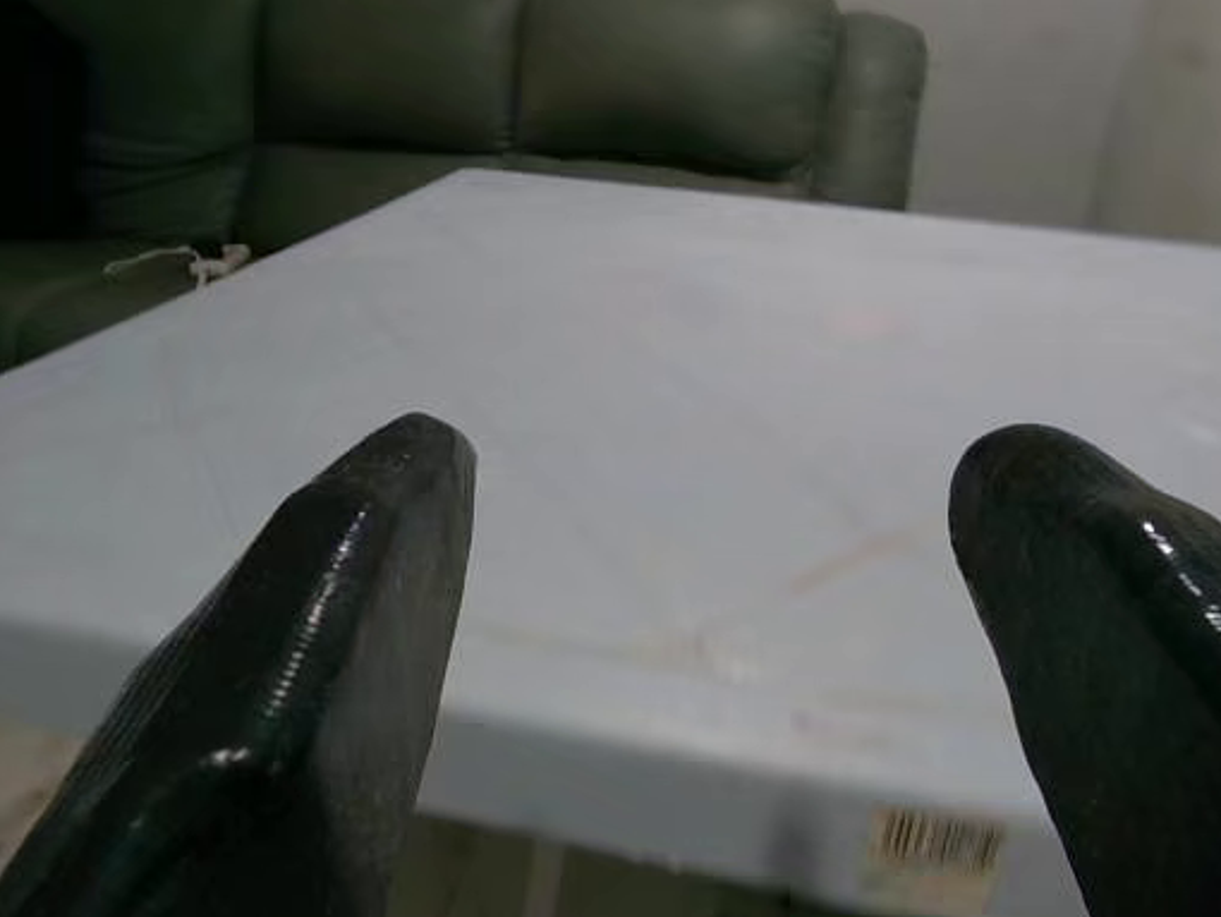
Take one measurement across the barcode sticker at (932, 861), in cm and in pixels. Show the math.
Real size ≈ 2.4 cm
Edge pixels: (926, 913), (938, 816)
Size in the image = √((938 − 926)² + (913 − 816)²) = 98 px
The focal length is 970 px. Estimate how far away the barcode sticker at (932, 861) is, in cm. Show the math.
Distance from the camera = focal length × real size ÷ size in the image = 970 × 2.4 ÷ 98 = 23.8 cm
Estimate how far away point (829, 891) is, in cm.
23.4
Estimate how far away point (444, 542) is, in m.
0.09
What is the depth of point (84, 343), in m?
0.46
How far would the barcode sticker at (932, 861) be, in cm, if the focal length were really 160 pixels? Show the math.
Distance from the camera = focal length × real size ÷ size in the image = 160 × 2.4 ÷ 98 = 3.9 cm
